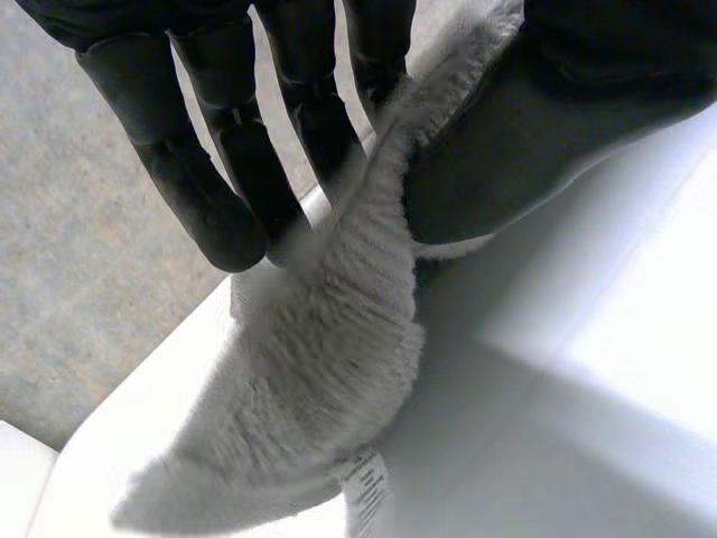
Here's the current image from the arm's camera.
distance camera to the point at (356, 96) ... 27 inches
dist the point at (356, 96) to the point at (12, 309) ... 22 inches
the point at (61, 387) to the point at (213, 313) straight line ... 9 inches
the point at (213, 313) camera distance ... 22 inches
